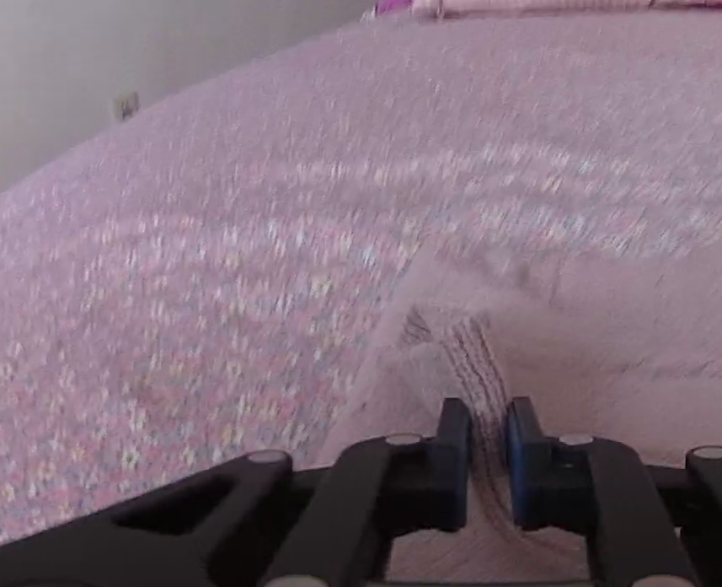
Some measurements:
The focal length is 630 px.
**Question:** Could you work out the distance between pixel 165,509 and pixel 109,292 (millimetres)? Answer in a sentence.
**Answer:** As the crow flies, pixel 165,509 to pixel 109,292 is 340mm.

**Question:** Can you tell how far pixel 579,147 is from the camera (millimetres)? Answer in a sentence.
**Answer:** In camera coordinates, pixel 579,147 has a depth of 417mm.

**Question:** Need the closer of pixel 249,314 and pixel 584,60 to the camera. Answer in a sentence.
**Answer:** When pixel 249,314 and pixel 584,60 are compared by distance to the camera, the closer is pixel 249,314.

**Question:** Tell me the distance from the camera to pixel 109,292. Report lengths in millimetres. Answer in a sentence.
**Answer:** The image puts pixel 109,292 at a depth of 390mm.

